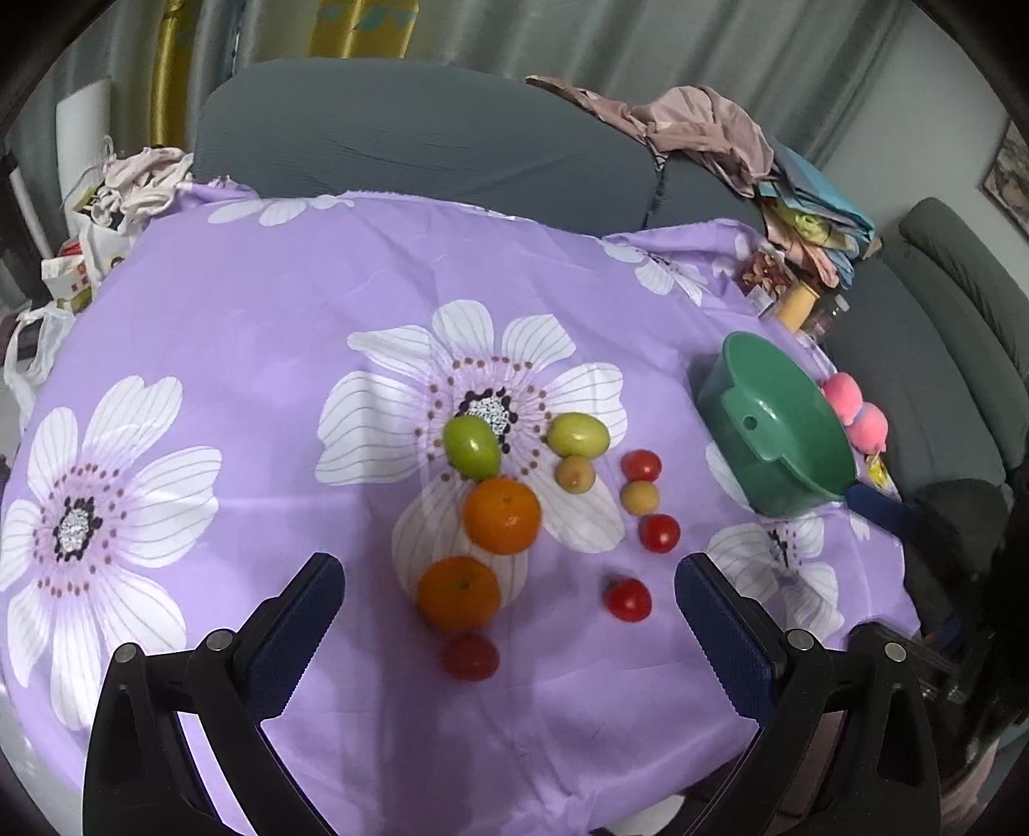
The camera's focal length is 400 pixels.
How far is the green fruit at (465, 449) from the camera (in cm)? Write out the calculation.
True span ≈ 3.3 cm
Opposite edges: (446, 456), (496, 439)
Span in the image = √((496 - 446)² + (456 - 439)²) = 53 px
Depth = focal length · true span / span in the image = 400 · 3.3 / 53 = 24.9 cm
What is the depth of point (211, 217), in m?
0.33
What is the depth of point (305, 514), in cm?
18.9
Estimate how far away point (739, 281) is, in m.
0.64
